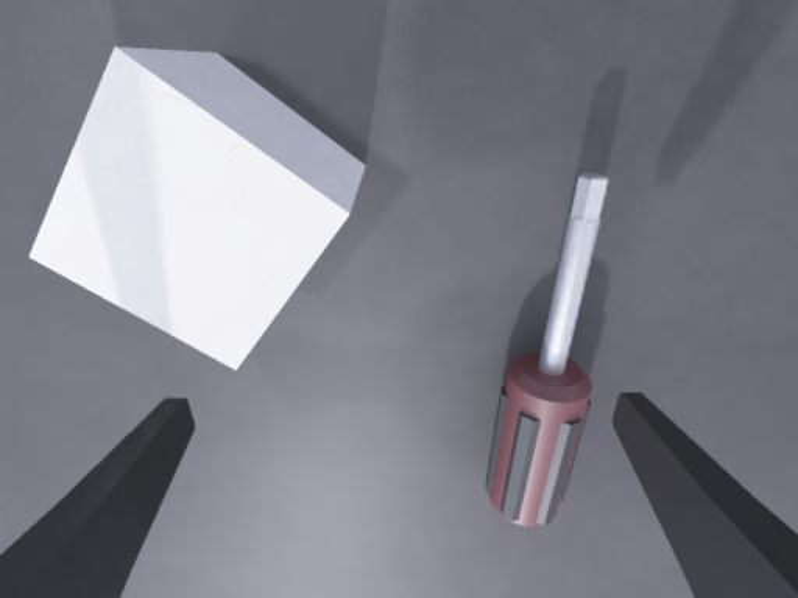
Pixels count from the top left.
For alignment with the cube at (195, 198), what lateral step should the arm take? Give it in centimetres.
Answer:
3.6 cm to the left
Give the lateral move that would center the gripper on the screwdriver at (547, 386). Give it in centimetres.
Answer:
4.0 cm to the right
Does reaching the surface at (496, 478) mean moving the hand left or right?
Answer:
right
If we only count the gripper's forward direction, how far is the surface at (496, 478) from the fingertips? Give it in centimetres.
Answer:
1.9 cm
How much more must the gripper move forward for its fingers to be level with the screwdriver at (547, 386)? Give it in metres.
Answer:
0.014 m
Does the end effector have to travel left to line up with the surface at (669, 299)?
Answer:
no
